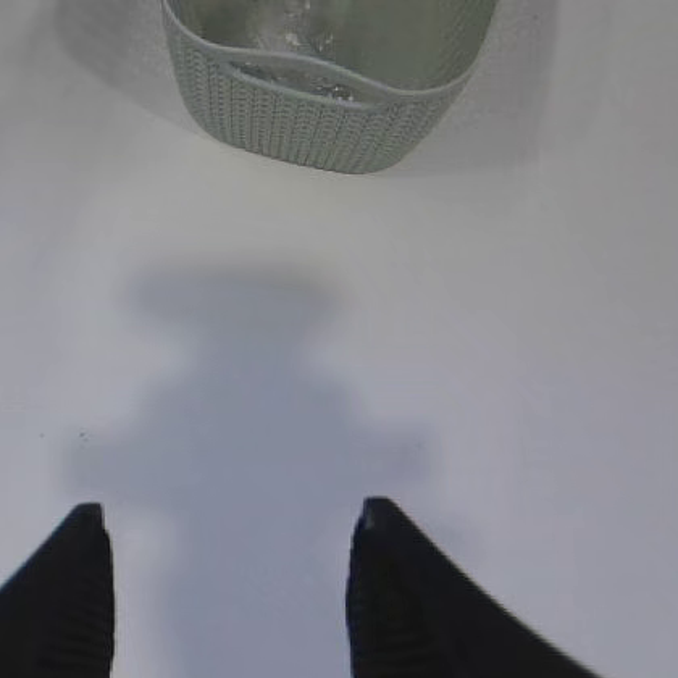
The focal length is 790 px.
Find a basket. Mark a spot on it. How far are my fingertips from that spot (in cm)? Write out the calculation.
Where the fingertips would meet: pixel (228, 523), depth: about 12.1 cm
Basket: pixel (346, 108), depth: about 35.8 cm
Ahead = object depth - fingertip depth = 35.8 - 12.1 = 23.7 cm
Right of the fingertips: about 5.1 cm
Down from the fingertips: about -13.8 cm
Total distance = sqrt(ahead^2 + right^2 + down^2) = sqrt(23.7^2 + 5.1^2 + (-13.8)^2) = 27.9 cm
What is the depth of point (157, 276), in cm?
40.5
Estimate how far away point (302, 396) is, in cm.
38.7
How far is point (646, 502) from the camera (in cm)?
37.8
